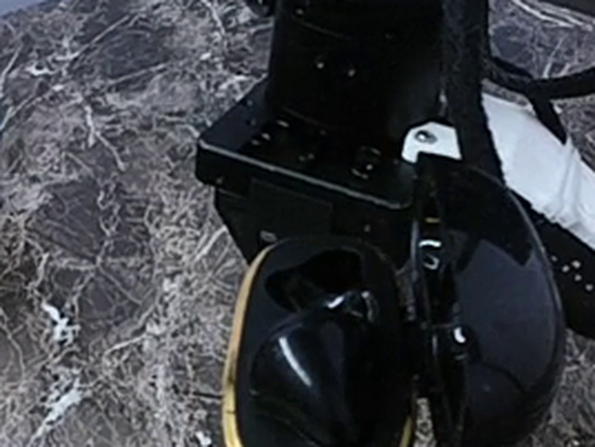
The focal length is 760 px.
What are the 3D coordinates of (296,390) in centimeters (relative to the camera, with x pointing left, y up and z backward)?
(0.0, -1.8, -8.1)

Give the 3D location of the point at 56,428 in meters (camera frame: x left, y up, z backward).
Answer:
(0.098, -0.085, -0.296)

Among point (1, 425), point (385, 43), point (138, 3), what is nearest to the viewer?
point (385, 43)

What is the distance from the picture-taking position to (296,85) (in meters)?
0.223

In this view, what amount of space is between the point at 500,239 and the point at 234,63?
1.352 ft

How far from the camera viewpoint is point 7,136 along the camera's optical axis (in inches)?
18.27

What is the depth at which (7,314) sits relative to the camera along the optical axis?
34.7cm

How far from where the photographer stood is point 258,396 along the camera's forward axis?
0.084m

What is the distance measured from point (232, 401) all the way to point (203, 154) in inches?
5.56

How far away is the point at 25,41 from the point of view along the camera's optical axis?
22.23 inches

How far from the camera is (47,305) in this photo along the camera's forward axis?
1.142 ft

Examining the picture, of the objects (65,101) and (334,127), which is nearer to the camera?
(334,127)

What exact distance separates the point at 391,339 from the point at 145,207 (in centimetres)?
31.6

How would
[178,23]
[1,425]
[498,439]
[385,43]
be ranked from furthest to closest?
1. [178,23]
2. [1,425]
3. [385,43]
4. [498,439]

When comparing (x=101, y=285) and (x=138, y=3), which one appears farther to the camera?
(x=138, y=3)

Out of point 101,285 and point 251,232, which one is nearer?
point 251,232

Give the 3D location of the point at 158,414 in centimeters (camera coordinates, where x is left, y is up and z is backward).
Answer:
(5.5, -7.6, -29.4)

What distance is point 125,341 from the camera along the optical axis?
325 millimetres

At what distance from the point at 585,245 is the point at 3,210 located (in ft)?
1.029

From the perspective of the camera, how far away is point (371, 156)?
0.730 feet

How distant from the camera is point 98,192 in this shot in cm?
40.7

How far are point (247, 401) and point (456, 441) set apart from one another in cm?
2.3

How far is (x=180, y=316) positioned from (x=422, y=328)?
254 millimetres
